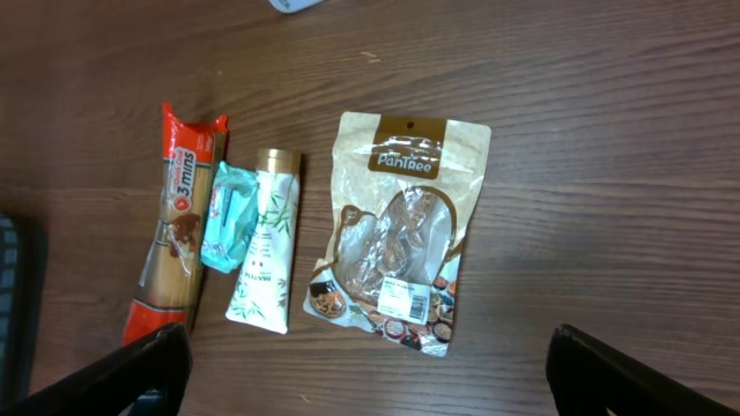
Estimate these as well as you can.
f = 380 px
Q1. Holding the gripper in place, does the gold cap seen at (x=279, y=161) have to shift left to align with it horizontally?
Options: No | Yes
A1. No

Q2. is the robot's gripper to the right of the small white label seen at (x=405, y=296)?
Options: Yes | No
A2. No

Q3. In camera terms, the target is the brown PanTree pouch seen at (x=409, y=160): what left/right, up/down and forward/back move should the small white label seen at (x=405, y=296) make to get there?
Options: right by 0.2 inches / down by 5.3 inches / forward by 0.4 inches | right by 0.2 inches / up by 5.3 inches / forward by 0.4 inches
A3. right by 0.2 inches / up by 5.3 inches / forward by 0.4 inches

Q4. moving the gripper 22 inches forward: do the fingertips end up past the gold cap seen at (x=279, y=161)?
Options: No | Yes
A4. Yes

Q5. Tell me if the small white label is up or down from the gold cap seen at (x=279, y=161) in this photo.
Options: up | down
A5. down

